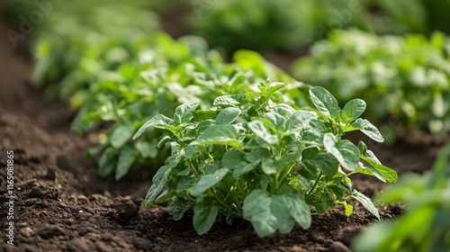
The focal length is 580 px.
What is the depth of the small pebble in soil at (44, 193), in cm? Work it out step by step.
Opposite edges: (27, 193), (58, 196)
Physical span ≈ 15.3 cm
Span in the image = √((58 - 27)² + (196 - 193)²) = 31 px
Distance from the camera = focal length · physical span / span in the image = 580 · 15.3 / 31 = 286.3 cm
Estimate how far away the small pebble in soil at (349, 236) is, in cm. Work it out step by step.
Opposite edges: (361, 226), (345, 244)
Physical span ≈ 9.7 cm
Span in the image = √((361 - 345)² + (244 - 226)²) = 24 px
Distance from the camera = focal length · physical span / span in the image = 580 · 9.7 / 24 = 234.4 cm
